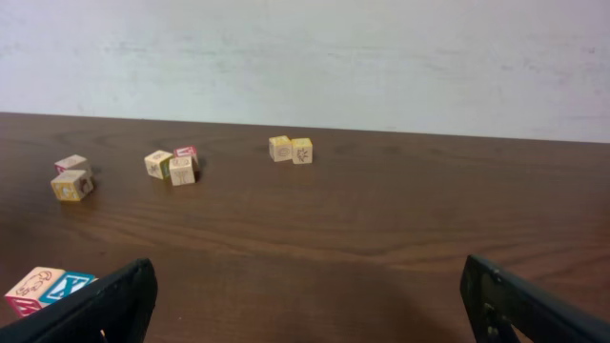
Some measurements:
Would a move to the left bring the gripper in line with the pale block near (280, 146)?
yes

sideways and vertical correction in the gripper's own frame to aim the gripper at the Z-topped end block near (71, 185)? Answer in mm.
It's 295 millimeters left and 108 millimeters down in the gripper's frame.

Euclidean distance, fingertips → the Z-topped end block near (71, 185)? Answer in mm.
415 millimeters.

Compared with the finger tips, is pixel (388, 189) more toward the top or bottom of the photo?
Pixel (388, 189) is closer to the top edge than the finger tips.

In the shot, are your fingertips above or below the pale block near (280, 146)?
In the shot, the fingertips are below the pale block near (280, 146).

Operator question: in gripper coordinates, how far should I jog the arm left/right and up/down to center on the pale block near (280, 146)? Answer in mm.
To line the gripper up with the pale block near (280, 146) in its own frame, it should move 36 millimeters left and 95 millimeters down.

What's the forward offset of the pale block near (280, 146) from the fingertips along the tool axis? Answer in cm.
Around 38.2 centimeters forward.

